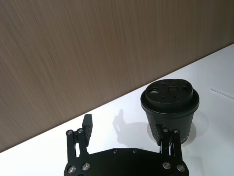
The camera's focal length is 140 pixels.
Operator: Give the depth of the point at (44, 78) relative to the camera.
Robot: 323 millimetres
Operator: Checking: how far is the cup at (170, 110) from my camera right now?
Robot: 188 millimetres
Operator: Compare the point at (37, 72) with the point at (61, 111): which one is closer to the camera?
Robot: The point at (37, 72)
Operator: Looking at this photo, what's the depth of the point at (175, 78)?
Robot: 461 millimetres
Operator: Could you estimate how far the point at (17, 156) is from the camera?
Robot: 330 millimetres
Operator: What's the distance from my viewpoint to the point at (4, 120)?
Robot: 322 millimetres
